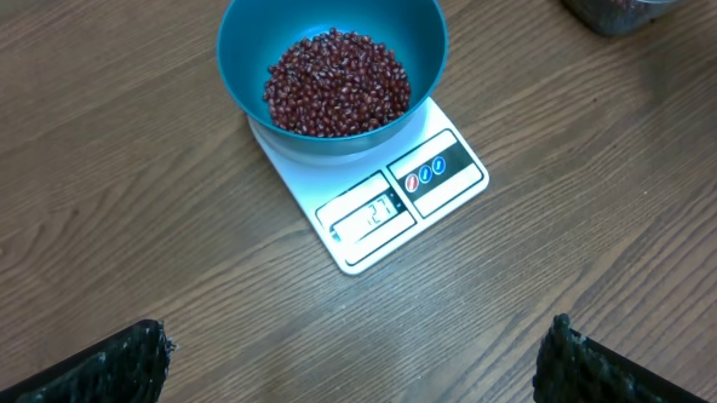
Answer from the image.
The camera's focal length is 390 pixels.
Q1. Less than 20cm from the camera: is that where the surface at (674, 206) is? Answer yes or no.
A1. no

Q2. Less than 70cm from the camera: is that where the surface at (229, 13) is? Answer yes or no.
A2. yes

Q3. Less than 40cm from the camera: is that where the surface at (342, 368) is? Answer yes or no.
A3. yes

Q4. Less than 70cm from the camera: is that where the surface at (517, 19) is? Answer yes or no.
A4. yes

